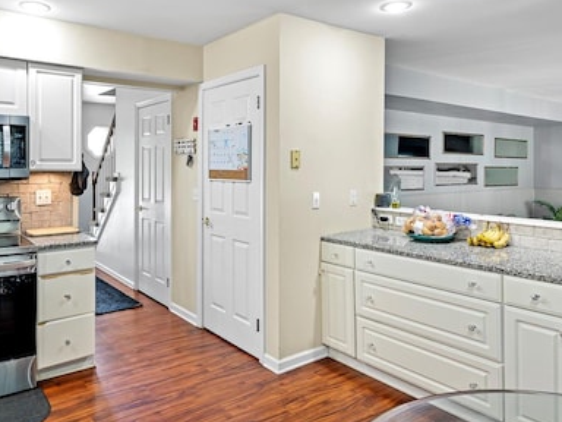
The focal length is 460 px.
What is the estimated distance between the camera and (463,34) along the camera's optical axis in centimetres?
374

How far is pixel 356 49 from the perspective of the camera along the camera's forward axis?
11.8 feet

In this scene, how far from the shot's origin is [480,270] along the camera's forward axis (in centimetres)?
268

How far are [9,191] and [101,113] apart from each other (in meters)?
4.47

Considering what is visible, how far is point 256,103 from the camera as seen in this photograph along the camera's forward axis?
327 centimetres

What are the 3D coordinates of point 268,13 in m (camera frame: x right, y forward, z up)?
(-0.09, 3.07, 1.36)

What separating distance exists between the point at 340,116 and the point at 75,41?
205 centimetres

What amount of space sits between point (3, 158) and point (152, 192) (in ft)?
6.15

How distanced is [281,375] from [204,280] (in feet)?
3.63

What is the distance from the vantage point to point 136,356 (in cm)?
341

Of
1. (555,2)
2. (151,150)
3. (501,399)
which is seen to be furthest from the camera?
(151,150)

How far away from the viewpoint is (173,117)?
4251mm

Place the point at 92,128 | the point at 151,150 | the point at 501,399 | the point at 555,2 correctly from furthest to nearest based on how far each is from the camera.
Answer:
the point at 92,128, the point at 151,150, the point at 555,2, the point at 501,399

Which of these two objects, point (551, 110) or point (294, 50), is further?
point (551, 110)

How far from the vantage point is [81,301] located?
305 cm

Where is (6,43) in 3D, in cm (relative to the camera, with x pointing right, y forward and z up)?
(-185, 282, 113)

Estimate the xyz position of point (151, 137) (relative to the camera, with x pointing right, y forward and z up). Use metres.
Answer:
(-1.36, 4.62, 0.78)

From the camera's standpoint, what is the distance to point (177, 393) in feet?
9.58

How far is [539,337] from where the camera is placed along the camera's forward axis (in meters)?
2.49

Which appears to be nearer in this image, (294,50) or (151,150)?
(294,50)

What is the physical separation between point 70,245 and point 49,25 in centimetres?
156

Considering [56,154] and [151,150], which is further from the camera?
[151,150]

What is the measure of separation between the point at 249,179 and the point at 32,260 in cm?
155
